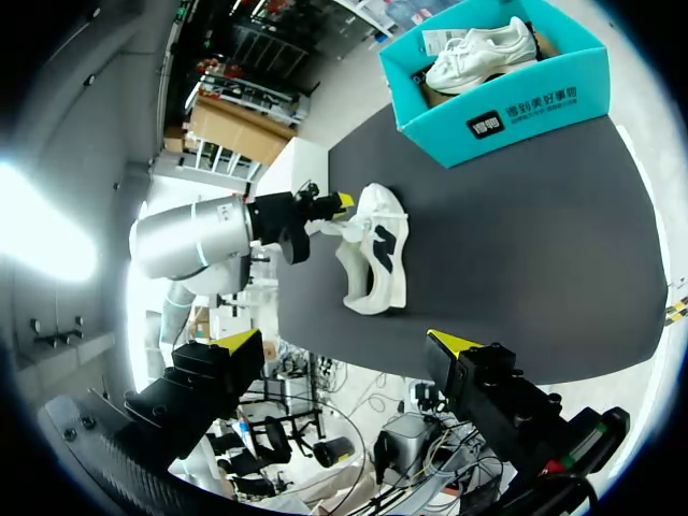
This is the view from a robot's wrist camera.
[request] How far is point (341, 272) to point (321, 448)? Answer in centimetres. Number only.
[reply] 170.3
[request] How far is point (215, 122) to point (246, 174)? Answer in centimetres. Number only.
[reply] 235.9
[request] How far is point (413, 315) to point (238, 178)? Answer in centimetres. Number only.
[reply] 543.6
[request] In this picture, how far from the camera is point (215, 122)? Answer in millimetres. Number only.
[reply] 2616
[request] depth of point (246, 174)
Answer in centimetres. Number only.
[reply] 493.5
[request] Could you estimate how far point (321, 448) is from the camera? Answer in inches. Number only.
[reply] 52.7
